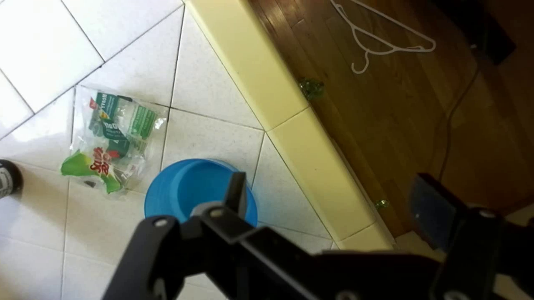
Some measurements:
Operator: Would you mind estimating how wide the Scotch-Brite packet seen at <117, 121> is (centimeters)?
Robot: 9.0 centimeters
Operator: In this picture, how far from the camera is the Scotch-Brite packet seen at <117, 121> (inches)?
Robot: 13.1 inches
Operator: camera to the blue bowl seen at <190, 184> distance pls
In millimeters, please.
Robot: 360 millimeters
